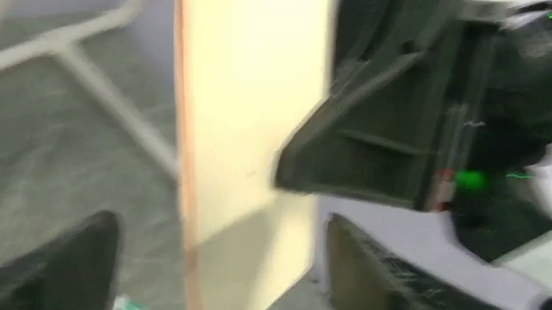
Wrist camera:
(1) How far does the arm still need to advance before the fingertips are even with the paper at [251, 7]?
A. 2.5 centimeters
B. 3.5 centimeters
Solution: B.
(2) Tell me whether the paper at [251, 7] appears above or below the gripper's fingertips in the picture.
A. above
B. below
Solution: A.
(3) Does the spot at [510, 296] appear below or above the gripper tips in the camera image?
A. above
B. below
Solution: B.
